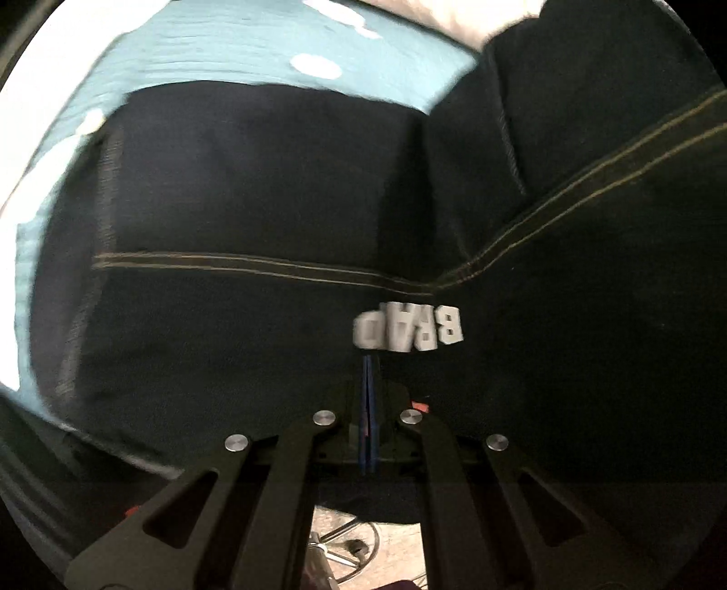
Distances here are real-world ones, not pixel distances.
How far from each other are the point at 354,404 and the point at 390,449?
0.88 inches

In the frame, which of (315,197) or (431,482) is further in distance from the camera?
(315,197)

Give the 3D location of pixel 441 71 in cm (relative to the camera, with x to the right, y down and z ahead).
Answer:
(10.4, -29.9, 27.8)

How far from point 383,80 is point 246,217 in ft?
0.714

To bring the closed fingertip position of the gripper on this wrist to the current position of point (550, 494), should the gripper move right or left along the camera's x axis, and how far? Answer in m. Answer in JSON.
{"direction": "right", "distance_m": 0.045}

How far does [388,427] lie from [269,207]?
17.2 centimetres

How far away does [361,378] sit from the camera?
0.331ft

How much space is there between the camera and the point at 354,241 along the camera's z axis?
21.1 cm

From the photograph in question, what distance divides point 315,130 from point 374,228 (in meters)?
0.100

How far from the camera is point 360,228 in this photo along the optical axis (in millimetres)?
213

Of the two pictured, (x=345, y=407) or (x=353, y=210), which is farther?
(x=353, y=210)

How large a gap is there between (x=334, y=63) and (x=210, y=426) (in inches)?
13.92

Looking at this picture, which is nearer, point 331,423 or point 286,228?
point 331,423

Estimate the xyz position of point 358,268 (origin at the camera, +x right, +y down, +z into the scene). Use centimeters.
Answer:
(-0.4, -1.8, 21.0)

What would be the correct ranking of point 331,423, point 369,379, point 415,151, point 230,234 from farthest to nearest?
point 415,151, point 230,234, point 369,379, point 331,423

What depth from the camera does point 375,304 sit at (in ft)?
0.691

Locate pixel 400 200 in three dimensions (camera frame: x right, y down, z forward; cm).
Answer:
(3.1, -7.8, 22.5)

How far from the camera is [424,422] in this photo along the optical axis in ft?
0.240

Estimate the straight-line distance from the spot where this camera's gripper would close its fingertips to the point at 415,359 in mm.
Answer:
86

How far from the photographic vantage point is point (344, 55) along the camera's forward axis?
0.750ft

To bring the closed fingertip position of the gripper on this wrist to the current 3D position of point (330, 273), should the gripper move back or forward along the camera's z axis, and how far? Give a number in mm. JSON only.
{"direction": "forward", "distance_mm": 72}

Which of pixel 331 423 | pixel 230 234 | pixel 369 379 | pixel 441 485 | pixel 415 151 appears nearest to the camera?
pixel 441 485

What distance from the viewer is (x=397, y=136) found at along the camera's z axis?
0.750 feet

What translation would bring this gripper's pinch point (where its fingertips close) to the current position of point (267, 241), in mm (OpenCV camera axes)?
(-68, -72, 58)

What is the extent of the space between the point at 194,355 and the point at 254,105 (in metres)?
0.205

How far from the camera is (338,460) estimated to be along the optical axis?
0.209 feet

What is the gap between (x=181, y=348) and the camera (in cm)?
16.1
